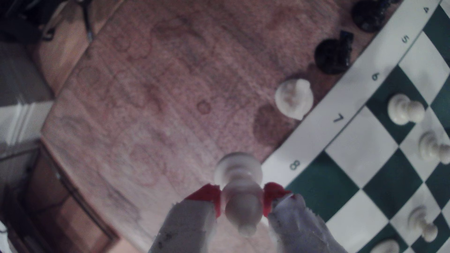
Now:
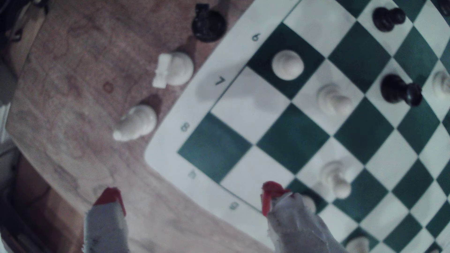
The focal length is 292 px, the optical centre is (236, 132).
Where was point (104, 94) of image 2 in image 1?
[197, 114]
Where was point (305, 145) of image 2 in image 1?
[403, 190]
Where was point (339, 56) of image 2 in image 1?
[438, 105]
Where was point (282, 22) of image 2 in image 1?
[397, 65]
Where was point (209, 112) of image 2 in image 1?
[324, 150]
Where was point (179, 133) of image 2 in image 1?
[287, 171]
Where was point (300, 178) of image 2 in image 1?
[392, 223]
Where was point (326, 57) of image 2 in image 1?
[429, 106]
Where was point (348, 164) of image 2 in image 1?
[431, 209]
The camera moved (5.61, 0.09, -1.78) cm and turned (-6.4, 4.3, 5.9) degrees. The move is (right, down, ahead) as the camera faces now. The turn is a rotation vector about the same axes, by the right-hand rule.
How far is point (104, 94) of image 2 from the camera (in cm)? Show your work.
Match in image 1: (197, 114)
Lens distortion: too large to triangulate
Depth: about 18.6 cm
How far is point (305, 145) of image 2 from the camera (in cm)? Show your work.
Match in image 1: (403, 190)
Lens distortion: too large to triangulate
Depth: about 18.8 cm
